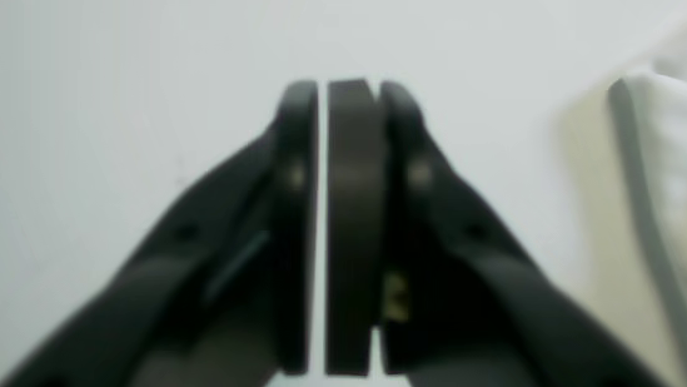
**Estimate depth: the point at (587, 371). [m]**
0.066 m

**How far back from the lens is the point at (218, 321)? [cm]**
8.2 cm

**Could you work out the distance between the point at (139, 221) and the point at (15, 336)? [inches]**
3.2 in

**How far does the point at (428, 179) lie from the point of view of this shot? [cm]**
9.4 cm

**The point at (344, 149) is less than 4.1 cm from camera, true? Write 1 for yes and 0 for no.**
0

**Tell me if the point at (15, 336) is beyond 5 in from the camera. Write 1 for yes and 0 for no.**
1

